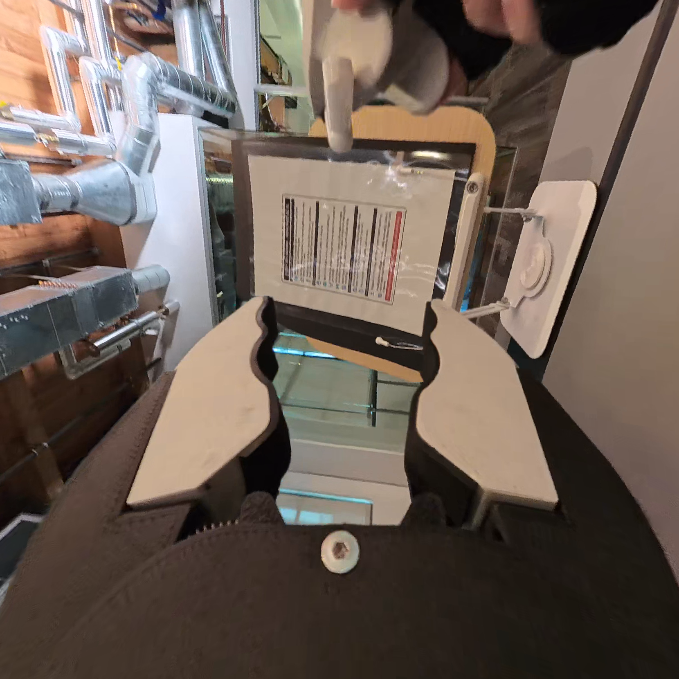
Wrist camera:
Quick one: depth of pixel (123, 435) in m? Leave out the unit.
0.074

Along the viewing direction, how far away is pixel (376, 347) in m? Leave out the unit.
0.486

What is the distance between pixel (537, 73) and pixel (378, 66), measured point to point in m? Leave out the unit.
2.905

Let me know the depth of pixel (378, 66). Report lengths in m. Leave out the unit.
0.118

